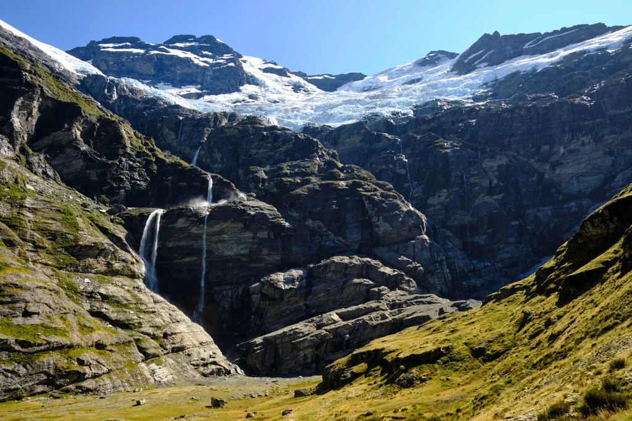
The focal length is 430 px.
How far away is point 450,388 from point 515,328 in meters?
15.7

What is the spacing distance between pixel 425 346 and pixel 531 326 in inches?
852

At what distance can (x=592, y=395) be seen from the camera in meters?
24.5

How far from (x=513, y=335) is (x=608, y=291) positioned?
18.0m

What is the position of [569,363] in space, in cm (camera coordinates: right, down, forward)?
(2237, 1353, 3803)

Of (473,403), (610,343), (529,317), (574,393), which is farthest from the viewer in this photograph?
(529,317)

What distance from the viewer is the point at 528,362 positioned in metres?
48.5

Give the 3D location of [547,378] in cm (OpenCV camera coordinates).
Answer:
(2030, 1480, 3794)

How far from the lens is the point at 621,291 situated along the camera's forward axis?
43438mm

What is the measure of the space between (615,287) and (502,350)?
61.5 ft

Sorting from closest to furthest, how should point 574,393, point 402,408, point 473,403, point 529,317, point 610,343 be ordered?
point 574,393 → point 610,343 → point 473,403 → point 402,408 → point 529,317

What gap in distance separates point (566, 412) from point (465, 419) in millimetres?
18823

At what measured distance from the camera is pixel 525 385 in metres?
41.2

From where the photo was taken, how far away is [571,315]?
2032 inches

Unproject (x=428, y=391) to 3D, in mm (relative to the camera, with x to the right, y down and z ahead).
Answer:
(15685, 25320, 60469)

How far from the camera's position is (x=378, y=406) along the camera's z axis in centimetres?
5956

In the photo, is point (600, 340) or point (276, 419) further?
point (276, 419)

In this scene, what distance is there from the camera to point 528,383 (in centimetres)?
4128

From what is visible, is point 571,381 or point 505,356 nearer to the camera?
point 571,381

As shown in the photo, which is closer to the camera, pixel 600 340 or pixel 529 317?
pixel 600 340

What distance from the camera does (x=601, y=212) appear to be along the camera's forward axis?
70312mm

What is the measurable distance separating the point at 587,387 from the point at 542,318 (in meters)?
37.4

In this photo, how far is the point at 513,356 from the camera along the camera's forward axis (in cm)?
5503
